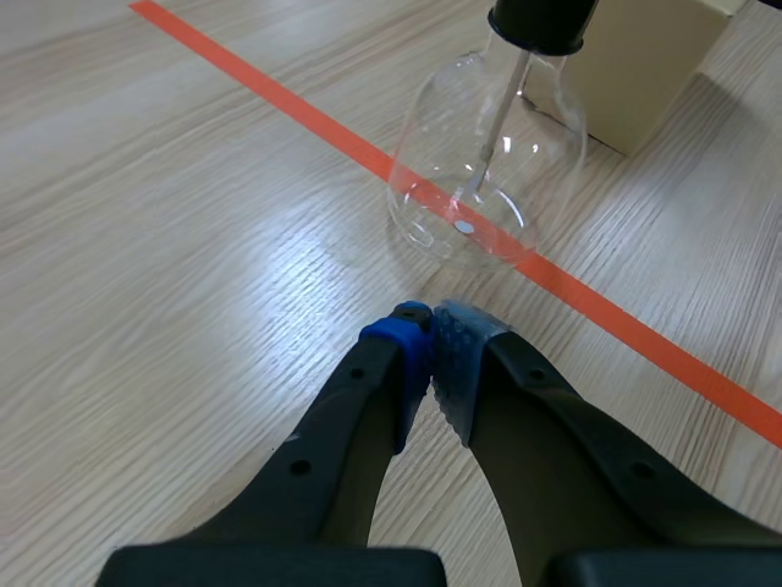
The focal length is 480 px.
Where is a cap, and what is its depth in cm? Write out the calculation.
Location: (546, 27)
Edge pixels: (493, 27), (585, 27)
Size in pixels = 585 - 493 = 92 px
True size: about 3.5 cm
Depth = focal length * true size / size in pixels = 480 * 3.5 / 92 = 18.3 cm
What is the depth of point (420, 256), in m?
0.269
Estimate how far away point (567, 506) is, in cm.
7.5
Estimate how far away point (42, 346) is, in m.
0.212
